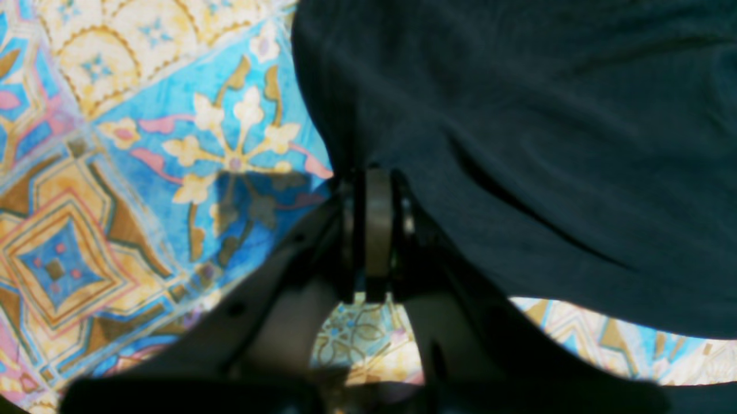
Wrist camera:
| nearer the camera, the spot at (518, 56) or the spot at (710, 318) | the spot at (518, 56) |
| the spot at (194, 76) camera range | 13.2cm |
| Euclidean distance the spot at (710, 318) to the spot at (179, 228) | 27.4cm |
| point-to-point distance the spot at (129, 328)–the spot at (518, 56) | 21.3cm |
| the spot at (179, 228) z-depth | 13.8cm |
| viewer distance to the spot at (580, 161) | 14.7cm |
